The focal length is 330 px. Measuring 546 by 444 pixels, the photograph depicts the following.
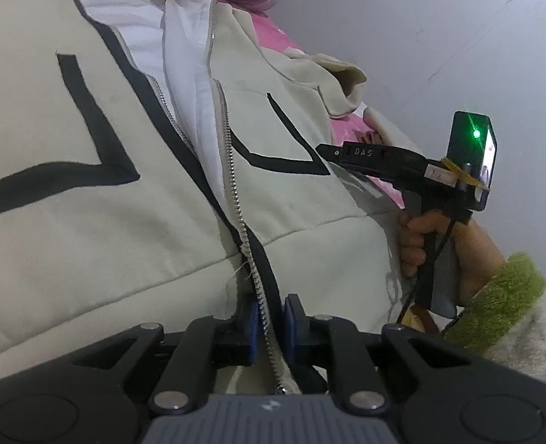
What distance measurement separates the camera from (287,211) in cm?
20.5

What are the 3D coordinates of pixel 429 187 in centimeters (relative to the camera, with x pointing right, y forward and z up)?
(13.5, 26.6, 3.0)

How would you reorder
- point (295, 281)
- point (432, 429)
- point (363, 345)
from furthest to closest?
point (295, 281), point (363, 345), point (432, 429)

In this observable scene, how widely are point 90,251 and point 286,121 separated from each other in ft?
0.797

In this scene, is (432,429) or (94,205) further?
(94,205)

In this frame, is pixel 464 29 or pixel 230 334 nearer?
pixel 230 334

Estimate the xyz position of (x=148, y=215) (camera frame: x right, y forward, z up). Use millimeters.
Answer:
(-54, 138, 3)

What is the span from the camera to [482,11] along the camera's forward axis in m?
1.081

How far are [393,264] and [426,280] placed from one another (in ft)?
0.123

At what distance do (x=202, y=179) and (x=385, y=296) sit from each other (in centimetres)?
17.3

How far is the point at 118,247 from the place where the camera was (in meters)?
0.121

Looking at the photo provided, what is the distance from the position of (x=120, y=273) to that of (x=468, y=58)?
1607 mm

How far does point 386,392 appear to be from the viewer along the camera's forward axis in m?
0.060

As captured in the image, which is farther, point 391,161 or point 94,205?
point 391,161

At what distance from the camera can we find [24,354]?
0.078m

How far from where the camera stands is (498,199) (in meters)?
1.209

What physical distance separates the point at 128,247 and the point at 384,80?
63.15 inches

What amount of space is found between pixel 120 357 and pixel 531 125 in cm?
157.8

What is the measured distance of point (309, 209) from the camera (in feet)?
0.744

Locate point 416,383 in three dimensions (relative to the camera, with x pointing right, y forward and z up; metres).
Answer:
(0.031, 0.062, -0.035)

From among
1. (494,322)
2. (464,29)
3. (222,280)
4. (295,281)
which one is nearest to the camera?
(222,280)

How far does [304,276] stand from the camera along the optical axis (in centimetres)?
18.9

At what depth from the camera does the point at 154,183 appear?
0.154 meters
